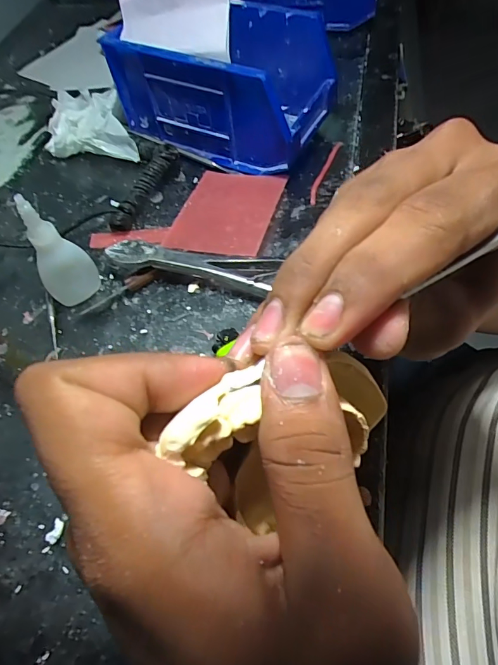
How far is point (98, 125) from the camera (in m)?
0.367
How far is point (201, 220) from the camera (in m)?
0.340
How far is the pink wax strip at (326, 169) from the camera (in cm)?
36.0
